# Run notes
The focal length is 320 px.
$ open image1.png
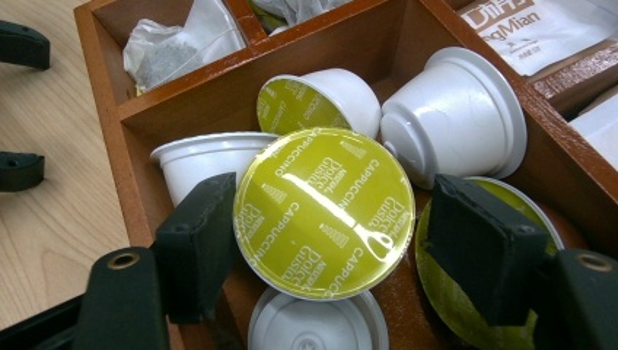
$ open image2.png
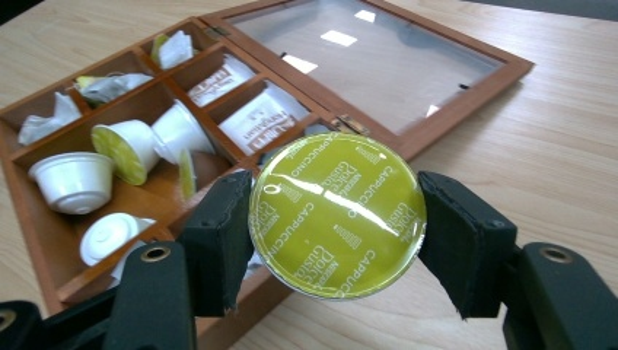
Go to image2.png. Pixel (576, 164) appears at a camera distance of 235 millimeters.
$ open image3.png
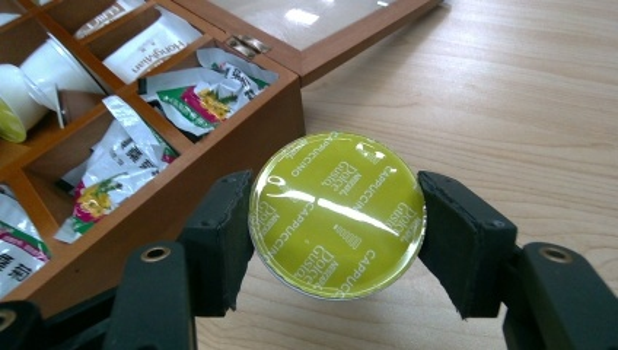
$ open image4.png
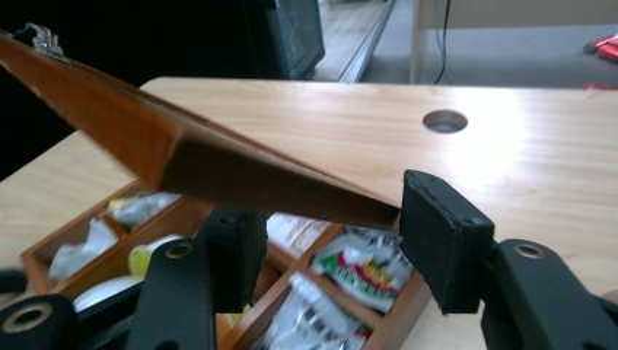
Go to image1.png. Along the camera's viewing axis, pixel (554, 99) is 101 millimeters out.
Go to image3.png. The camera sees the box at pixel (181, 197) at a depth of 150 millimeters.
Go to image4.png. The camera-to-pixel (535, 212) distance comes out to 261 millimeters.
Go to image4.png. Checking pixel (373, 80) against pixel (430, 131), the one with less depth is pixel (430, 131).
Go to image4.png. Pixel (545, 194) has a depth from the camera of 272 millimeters.
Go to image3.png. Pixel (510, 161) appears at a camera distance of 188 millimeters.
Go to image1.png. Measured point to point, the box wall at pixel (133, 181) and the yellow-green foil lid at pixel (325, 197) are 62 millimeters apart.
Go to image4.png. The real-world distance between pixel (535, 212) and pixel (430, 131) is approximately 138 millimeters.
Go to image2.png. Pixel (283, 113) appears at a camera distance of 241 millimeters.
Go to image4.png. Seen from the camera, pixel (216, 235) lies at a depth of 71 millimeters.
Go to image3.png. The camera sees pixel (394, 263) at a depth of 79 millimeters.
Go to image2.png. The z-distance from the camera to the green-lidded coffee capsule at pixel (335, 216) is 81 millimeters.
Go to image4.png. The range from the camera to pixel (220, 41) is 1394 millimeters.
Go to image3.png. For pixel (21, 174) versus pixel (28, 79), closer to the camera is pixel (21, 174).
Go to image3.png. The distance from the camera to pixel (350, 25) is 204 millimeters.
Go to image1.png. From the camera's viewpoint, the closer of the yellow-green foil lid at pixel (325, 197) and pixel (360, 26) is the yellow-green foil lid at pixel (325, 197).
